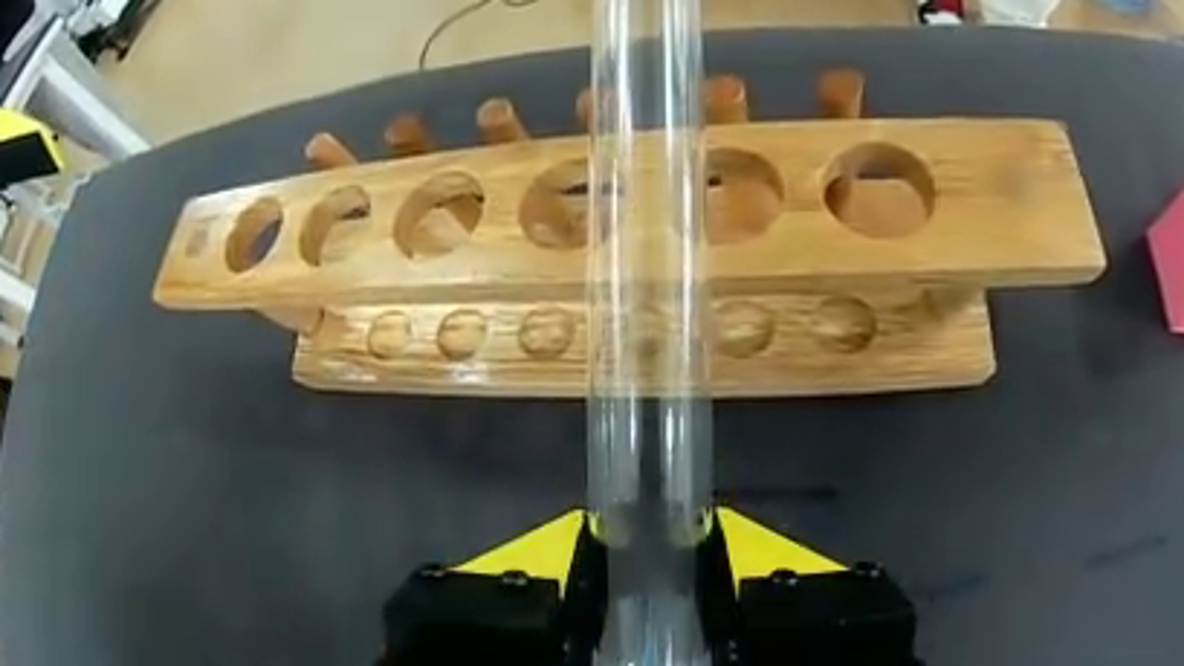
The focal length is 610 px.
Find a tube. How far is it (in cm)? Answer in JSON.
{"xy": [652, 395], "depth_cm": 9.5}
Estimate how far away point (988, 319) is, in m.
0.164
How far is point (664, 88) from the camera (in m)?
0.100
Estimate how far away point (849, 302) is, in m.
0.174
